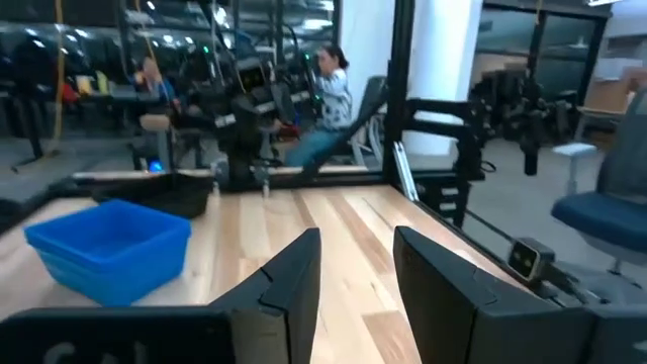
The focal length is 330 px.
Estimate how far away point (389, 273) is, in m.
0.450
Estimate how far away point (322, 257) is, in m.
0.484
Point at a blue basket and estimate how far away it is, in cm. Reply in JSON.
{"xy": [122, 239], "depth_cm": 47.2}
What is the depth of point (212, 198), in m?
0.691
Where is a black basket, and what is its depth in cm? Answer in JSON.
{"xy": [174, 193], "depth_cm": 60.1}
